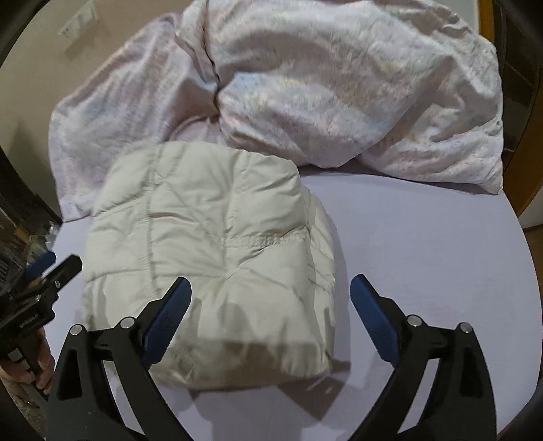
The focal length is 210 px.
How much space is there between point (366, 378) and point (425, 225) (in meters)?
0.225

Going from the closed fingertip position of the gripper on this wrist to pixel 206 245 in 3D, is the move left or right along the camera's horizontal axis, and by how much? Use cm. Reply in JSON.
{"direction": "left", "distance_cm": 5.4}

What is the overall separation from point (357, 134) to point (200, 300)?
0.904ft

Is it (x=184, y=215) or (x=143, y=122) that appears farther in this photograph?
(x=143, y=122)

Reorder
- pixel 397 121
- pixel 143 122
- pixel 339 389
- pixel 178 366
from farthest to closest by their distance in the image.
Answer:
pixel 143 122 → pixel 397 121 → pixel 339 389 → pixel 178 366

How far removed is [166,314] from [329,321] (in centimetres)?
11.8

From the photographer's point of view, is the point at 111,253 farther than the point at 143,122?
No

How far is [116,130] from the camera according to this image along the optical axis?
0.282 m

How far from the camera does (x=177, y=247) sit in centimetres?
16.3

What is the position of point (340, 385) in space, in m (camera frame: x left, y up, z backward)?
(-0.074, -0.174, -0.160)

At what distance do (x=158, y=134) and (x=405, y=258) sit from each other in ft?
1.366

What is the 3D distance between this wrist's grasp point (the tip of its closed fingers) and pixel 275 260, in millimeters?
30

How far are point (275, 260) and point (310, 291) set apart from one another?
37 mm

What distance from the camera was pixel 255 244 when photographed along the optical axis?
170 millimetres

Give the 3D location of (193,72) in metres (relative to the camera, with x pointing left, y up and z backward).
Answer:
(0.120, 0.232, -0.251)

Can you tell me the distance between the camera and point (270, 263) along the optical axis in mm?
156

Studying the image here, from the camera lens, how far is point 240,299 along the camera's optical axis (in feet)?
0.439

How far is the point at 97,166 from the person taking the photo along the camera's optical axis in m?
0.321

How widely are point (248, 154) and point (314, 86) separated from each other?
146 mm

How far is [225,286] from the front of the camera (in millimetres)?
141

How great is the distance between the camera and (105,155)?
30.4 cm

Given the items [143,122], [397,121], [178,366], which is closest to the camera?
[178,366]

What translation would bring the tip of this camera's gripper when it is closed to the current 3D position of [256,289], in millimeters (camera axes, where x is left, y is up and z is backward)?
(11, -11, -9)

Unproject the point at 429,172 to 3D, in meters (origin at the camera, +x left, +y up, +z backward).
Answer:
(-0.265, 0.080, -0.267)

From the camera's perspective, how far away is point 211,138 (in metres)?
0.321

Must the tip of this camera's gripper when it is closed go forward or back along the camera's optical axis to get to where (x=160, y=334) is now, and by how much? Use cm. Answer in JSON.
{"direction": "back", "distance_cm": 5.7}

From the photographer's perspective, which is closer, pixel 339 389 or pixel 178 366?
pixel 178 366
